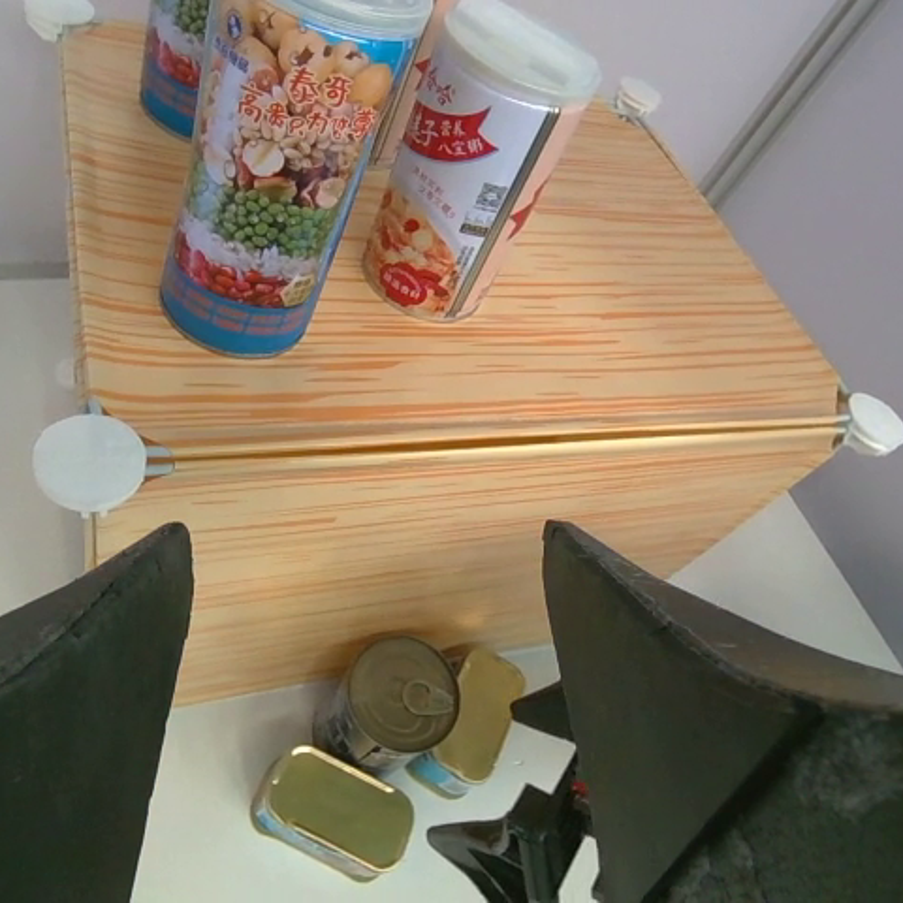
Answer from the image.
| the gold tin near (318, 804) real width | 58 millimeters |
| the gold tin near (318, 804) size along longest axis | 100 millimeters |
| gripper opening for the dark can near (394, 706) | 69 millimeters |
